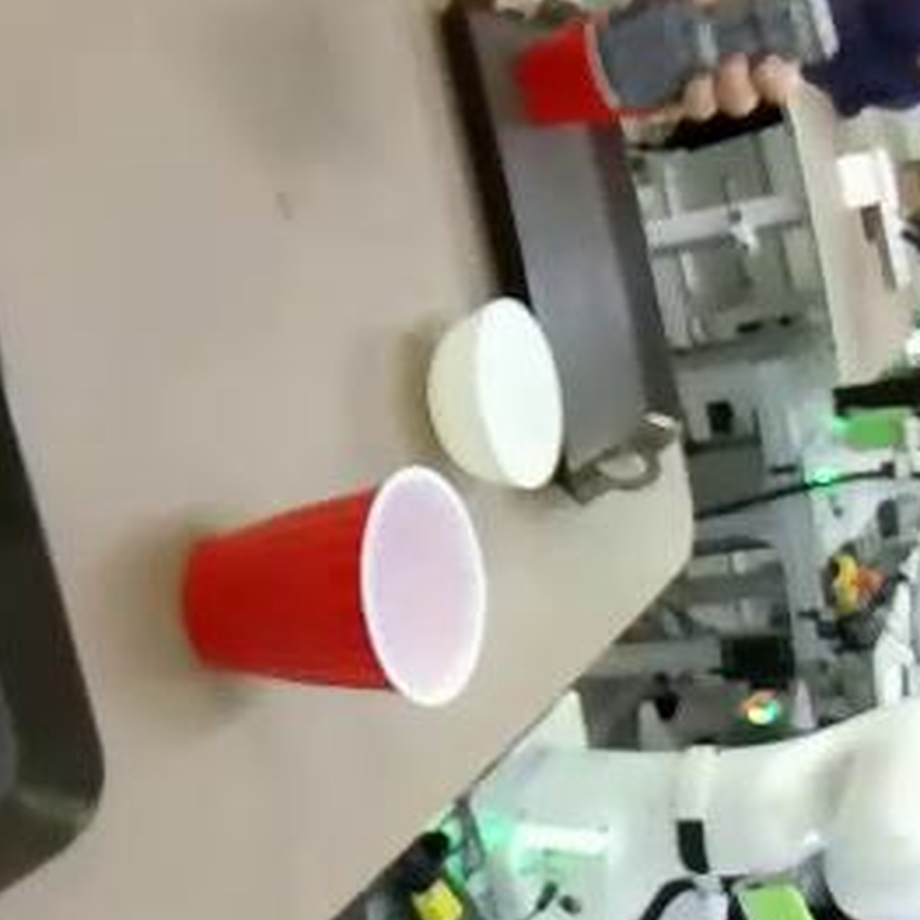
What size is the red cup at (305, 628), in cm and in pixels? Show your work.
Actual size ≈ 12.8 cm
Opposite edges: (207, 663), (480, 566)
Apparent size = √((480 − 207)² + (663 − 566)²) = 290 px
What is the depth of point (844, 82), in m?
2.330
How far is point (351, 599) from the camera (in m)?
0.486
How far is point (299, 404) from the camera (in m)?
0.645
